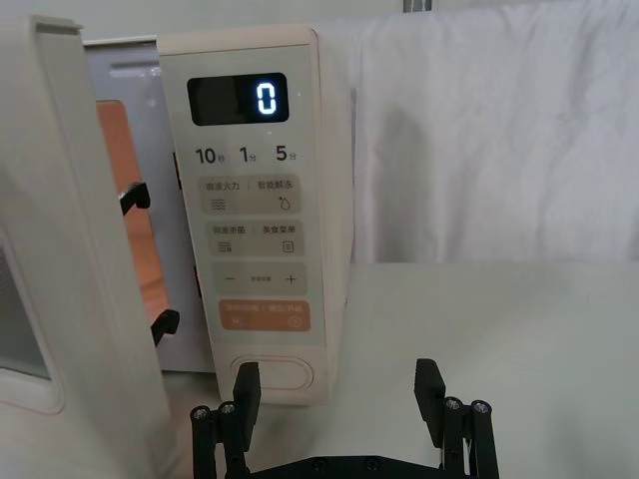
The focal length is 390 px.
1. How big is the orange key along its longest side?
59 mm
2. If you stretched a string from the display at (x=237, y=98) straight to the button at (x=272, y=375), how long would it be?
180 mm
3. From the camera's point of view, which is nearer: the button or the display?
the display
